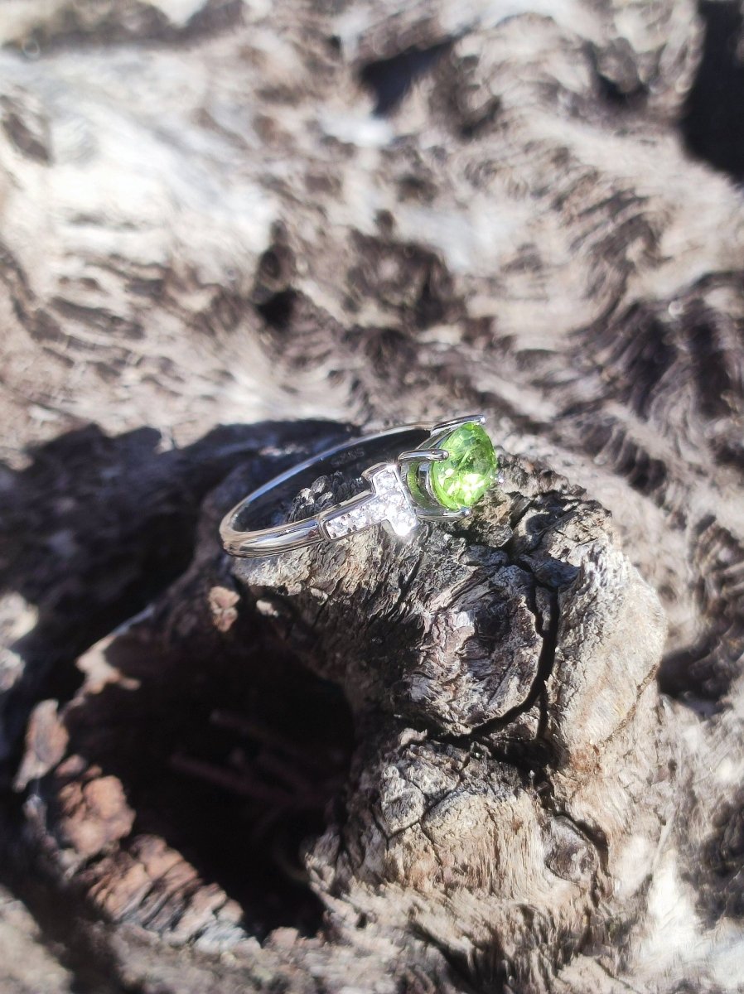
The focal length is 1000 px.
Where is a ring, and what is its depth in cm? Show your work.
Position in the image: (389, 496)
Edge pixels: (219, 533), (492, 451)
Apparent span = sqrt((492 - 219)^2 + (533 - 451)^2) = 285 px
True span: about 2.3 cm
Distance = focal length * true span / apparent span = 1000 * 2.3 / 285 = 8.1 cm
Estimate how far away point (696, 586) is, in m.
0.09
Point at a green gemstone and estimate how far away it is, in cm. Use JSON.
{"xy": [465, 467], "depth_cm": 7.8}
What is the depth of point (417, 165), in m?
0.10
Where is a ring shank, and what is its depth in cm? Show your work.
Position in the image: (296, 477)
Edge pixels: (226, 548), (431, 426)
Apparent span = sqrt((431 - 226)^2 + (548 - 426)^2) = 239 px
True span: about 2.1 cm
Distance = focal length * true span / apparent span = 1000 * 2.1 / 239 = 8.8 cm
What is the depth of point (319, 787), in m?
0.09
